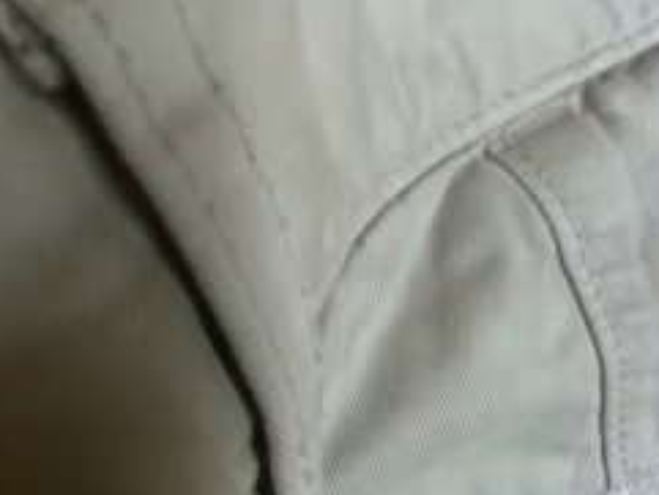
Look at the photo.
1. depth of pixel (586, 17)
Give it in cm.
13.6 cm.
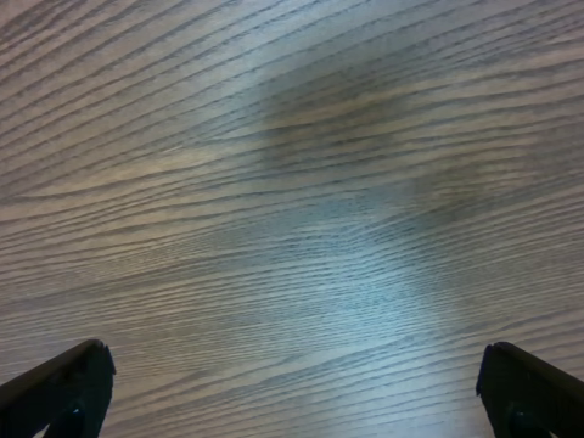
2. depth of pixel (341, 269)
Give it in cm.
25.3 cm.
